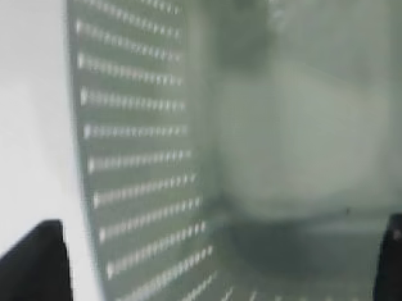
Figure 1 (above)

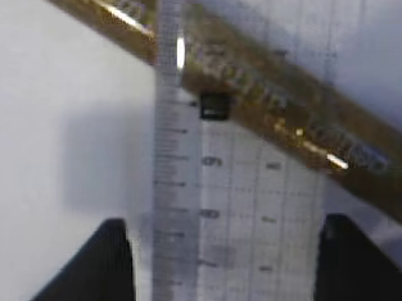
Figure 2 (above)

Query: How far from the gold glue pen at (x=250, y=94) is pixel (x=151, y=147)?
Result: 2.9 cm.
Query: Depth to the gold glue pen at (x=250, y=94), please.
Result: 10.7 cm.
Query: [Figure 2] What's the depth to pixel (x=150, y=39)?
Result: 10.8 cm.
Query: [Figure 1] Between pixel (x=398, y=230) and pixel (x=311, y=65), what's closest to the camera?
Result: Pixel (x=398, y=230).
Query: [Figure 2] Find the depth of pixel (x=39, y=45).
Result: 12.4 cm.
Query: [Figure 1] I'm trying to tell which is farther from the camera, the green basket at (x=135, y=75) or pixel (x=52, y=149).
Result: Pixel (x=52, y=149).
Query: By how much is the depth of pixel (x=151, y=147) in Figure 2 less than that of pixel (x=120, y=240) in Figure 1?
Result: 8.1 cm.
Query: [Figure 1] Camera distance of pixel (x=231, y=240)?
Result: 27.3 cm.
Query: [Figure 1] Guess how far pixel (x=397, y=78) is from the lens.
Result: 25.3 cm.
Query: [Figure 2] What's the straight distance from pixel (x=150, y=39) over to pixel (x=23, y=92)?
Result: 3.5 cm.
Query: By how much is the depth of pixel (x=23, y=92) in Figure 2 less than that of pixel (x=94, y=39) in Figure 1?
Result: 8.8 cm.
